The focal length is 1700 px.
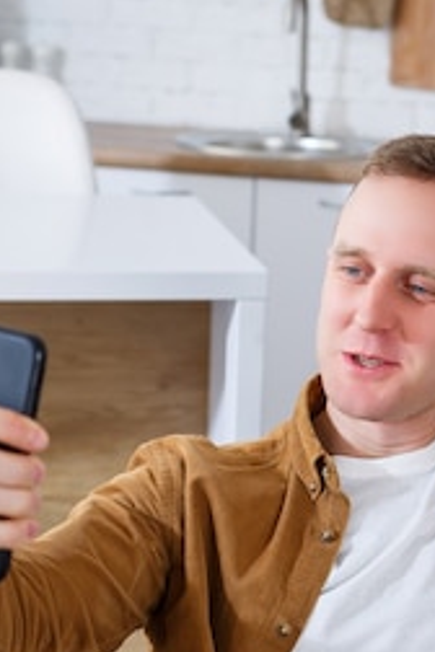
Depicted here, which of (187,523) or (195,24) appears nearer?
(187,523)

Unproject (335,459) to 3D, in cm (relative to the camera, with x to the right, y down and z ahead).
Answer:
(11, 12, 152)

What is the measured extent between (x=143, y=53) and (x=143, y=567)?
3.20m

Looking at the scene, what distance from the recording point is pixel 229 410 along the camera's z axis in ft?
7.73

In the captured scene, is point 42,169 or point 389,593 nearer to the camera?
point 389,593

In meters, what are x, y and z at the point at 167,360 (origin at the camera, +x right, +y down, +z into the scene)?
(-0.07, 0.05, 2.48)

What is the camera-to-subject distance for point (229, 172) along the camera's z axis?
381 cm

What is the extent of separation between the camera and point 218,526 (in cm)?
146

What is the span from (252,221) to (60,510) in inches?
56.8

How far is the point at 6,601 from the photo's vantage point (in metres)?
1.28

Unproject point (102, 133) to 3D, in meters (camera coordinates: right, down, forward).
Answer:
(-0.28, -0.48, 4.27)

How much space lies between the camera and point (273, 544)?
1.45m

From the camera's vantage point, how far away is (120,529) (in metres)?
1.42

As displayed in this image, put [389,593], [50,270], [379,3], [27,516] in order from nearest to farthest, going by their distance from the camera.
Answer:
1. [27,516]
2. [389,593]
3. [50,270]
4. [379,3]

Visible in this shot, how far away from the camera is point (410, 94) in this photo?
14.3ft

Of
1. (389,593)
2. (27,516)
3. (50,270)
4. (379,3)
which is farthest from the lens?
(379,3)

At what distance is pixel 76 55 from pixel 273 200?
3.21 ft

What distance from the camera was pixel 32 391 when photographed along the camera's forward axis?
107 centimetres

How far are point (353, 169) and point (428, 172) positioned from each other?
2227mm

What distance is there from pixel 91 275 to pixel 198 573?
33.6 inches

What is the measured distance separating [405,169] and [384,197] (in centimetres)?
3

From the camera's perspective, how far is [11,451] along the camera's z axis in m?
1.07

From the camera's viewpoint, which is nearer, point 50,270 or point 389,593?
point 389,593
